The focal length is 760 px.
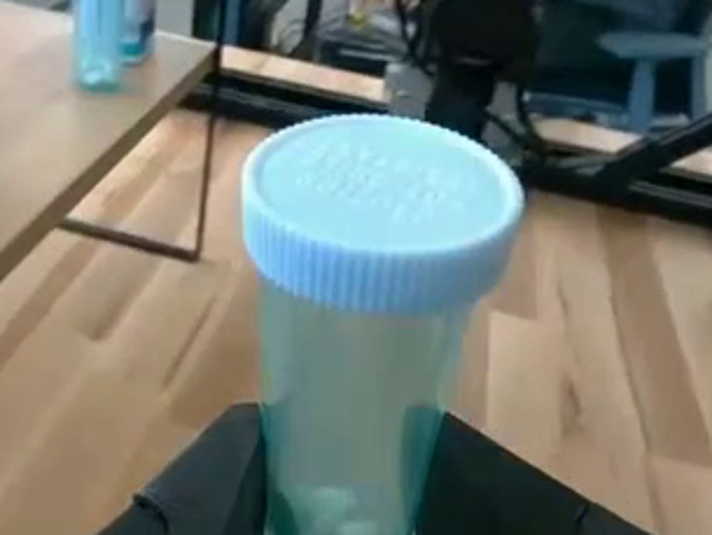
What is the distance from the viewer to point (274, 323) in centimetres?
7.9

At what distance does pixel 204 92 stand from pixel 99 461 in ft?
1.435

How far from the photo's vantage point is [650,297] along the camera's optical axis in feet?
1.881

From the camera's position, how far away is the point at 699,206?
2.223ft

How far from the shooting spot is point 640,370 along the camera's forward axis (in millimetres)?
499

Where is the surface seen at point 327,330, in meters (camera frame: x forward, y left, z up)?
(0.075, 0.003, -0.006)

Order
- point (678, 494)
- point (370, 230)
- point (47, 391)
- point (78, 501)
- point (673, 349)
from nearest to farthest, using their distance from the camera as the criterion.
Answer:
point (370, 230)
point (78, 501)
point (47, 391)
point (678, 494)
point (673, 349)

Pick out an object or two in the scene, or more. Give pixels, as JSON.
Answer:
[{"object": "upright clear white-capped bottle", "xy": [363, 353]}]

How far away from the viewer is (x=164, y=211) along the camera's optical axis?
0.553 metres

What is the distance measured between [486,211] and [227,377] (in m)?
0.364

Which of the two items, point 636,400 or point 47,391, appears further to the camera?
point 636,400

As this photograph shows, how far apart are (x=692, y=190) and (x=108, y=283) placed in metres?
0.514

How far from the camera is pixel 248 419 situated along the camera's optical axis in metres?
0.097

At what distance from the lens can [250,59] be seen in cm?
83.3

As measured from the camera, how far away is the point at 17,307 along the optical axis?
0.434m

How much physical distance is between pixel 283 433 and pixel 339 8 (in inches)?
112.89

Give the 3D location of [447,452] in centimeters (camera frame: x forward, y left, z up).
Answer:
(8.9, -1.0, -2.2)

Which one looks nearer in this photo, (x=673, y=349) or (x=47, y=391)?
(x=47, y=391)
